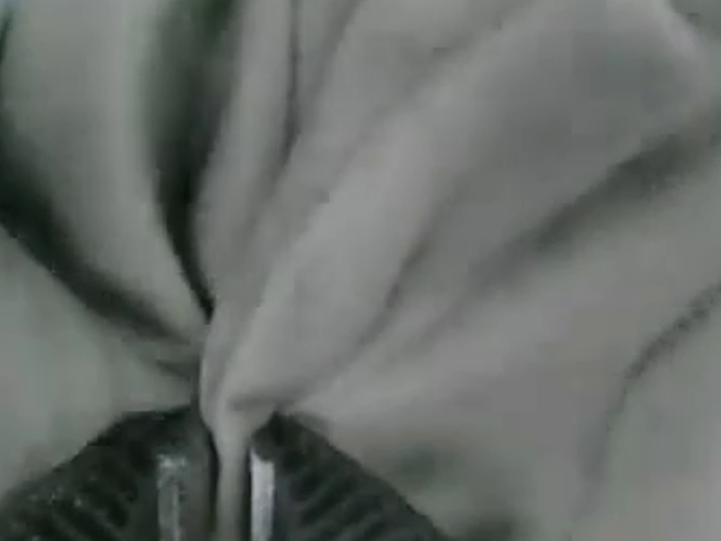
Measured from the camera, the spot at pixel (713, 442) is 15 cm away.
The range from the camera to the spot at pixel (693, 535) is 15 cm.
Of the spot at pixel (89, 228) and the spot at pixel (706, 386), the one nearer the lens is the spot at pixel (89, 228).
